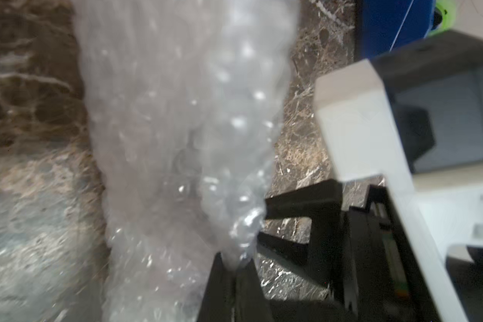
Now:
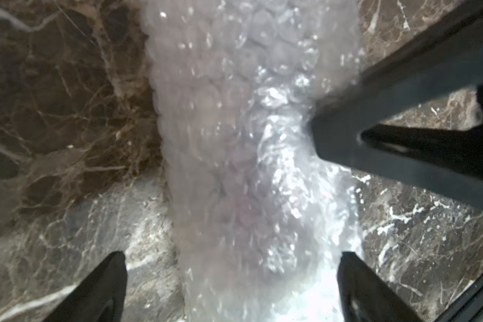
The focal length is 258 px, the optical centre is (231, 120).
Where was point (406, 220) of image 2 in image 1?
hidden
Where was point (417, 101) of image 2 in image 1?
moved
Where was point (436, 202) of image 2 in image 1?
[280, 272]
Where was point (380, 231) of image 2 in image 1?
hidden
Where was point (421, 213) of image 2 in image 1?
[267, 285]
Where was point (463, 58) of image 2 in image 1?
moved
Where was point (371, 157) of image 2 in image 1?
moved
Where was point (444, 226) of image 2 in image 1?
[286, 289]
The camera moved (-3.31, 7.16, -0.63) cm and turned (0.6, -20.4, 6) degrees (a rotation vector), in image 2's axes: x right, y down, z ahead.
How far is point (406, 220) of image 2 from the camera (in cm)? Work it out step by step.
In image 1: hidden, so can't triangulate
Estimated depth ≈ 22.8 cm
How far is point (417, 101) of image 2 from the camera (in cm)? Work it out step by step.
In image 1: it moved, so can't triangulate
Estimated depth ≈ 7.1 cm
